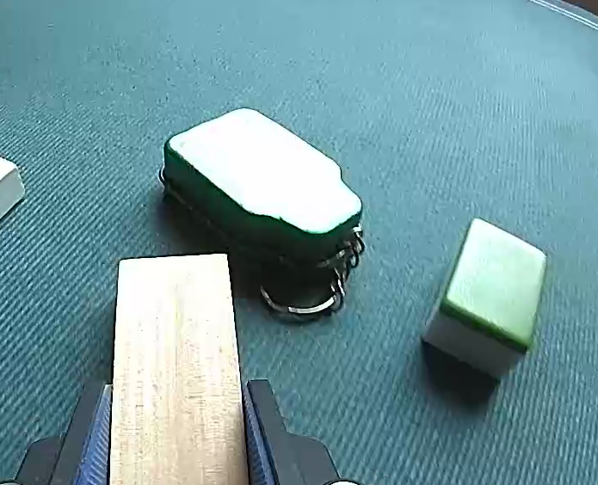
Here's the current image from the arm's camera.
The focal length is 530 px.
### Given point (267, 432) and point (522, 75), return the one farther from the camera.
Point (522, 75)

### Given point (570, 127) and point (277, 297), return the one farther from the camera.
Point (570, 127)

### Given point (370, 408) and point (428, 138), return the one farther from the camera.
Point (428, 138)

### Guess how far point (375, 351) is from the lens.
Roughly 14.9 centimeters

### What is the distance between point (522, 75) and point (375, 351), measured point to point?
Roughly 22.0 centimeters

### Quick check: how far is point (370, 408) from point (428, 138)?
Roughly 12.9 centimeters

### How far do you reckon point (267, 432) is from point (570, 127)?
Roughly 24.2 centimeters

